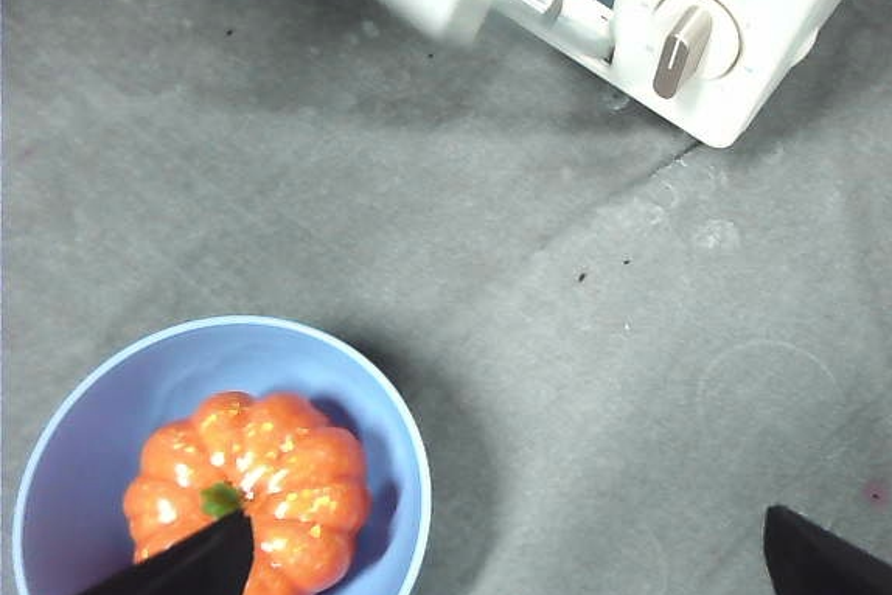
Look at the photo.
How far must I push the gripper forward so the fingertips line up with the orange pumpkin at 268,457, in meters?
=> 0.106 m.
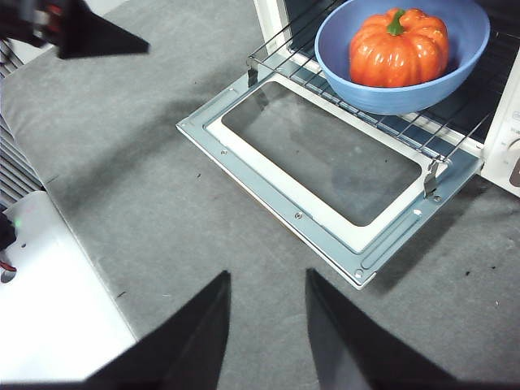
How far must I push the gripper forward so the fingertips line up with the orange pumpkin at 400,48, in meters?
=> 0.212 m.
